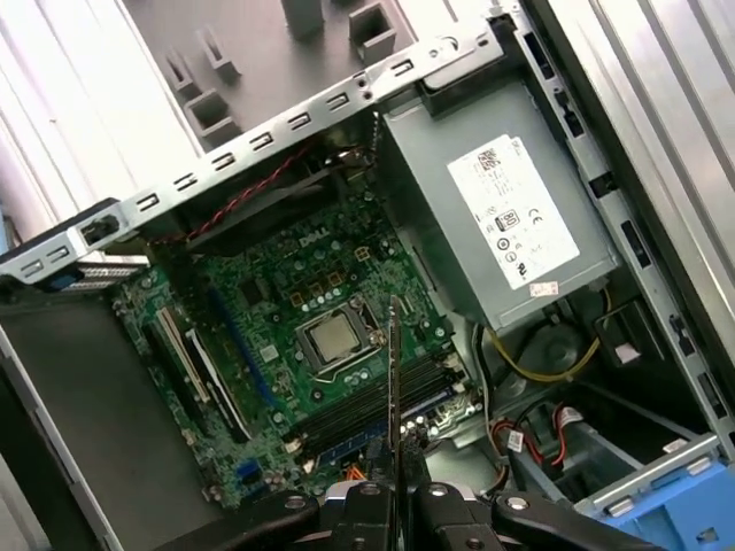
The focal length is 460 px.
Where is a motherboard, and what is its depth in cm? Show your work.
Position in the image: (261, 341)
Edge pixels: (168, 403), (422, 280)
Size in pixels = √((422 − 168)² + (403 − 280)²) = 282 px
Actual size ≈ 24.2 cm
Distance from the camera = focal length × actual size / size in pixels = 460 × 24.2 / 282 = 39.5 cm
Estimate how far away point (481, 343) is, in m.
0.386
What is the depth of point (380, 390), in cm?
38.6
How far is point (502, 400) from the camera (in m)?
0.402
